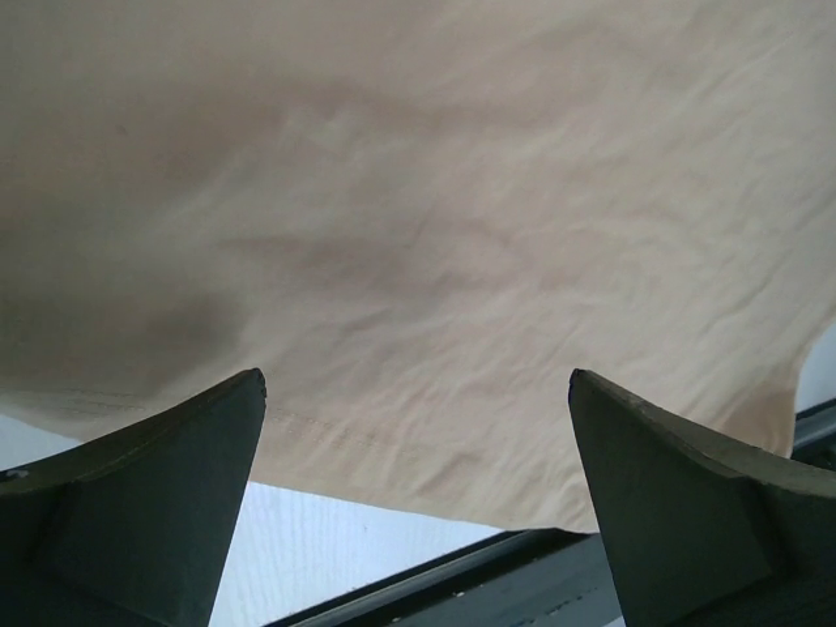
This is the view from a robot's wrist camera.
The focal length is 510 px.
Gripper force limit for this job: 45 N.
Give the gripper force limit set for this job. 45 N
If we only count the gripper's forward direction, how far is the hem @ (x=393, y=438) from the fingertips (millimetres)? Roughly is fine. I'd say 17 mm.
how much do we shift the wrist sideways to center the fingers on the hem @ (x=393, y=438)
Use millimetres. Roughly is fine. Just about 10 mm left.
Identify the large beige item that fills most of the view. It is a piece of cloth.
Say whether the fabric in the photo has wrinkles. Yes, the fabric has wrinkles.
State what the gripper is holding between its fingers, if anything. The gripper doesn't appear to be gripping anything; its fingers are apart above the cloth.
